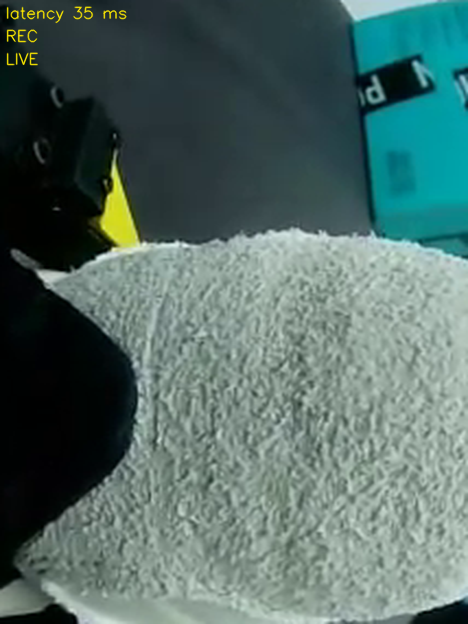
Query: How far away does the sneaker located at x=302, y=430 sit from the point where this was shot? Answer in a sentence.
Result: From where the picture was taken, the sneaker located at x=302, y=430 is about 5.8 cm away.
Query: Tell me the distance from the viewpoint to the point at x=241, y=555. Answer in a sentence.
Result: The estimated depth of the point at x=241, y=555 from the camera is 5.7 cm.
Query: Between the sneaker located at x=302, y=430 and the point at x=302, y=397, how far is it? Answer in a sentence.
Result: The 3D distance between the point at x=302, y=397 and the sneaker located at x=302, y=430 comes to 0.4 cm.
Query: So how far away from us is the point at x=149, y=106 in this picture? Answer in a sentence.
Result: The estimated depth of the point at x=149, y=106 from the camera is 18.2 cm.
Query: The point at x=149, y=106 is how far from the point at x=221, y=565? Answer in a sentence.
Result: distance from the point at x=221, y=565 to the point at x=149, y=106 is roughly 17.9 cm
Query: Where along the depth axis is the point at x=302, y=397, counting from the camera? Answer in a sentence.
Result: By my estimate, the point at x=302, y=397 is 5.9 cm from the camera.
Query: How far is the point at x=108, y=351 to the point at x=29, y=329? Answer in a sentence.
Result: The distance separating the point at x=108, y=351 and the point at x=29, y=329 is roughly 1.2 cm.
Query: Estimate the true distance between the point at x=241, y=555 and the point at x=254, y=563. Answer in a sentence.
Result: The distance of the point at x=241, y=555 from the point at x=254, y=563 is about 0.2 cm.
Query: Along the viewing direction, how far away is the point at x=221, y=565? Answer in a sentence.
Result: The point at x=221, y=565 is at a depth of 5.8 cm.
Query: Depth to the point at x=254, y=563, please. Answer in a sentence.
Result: The camera sees the point at x=254, y=563 at a depth of 5.6 cm.
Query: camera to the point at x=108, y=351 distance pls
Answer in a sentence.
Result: The point at x=108, y=351 lies at roughly 6.5 cm from the camera.
